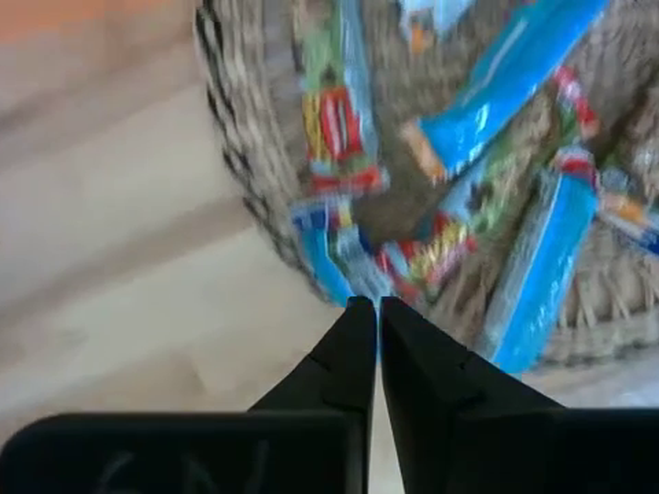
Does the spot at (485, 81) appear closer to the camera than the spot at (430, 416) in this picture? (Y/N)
N
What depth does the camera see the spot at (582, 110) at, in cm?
20.7 centimetres
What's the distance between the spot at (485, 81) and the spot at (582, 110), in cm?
5.1 centimetres
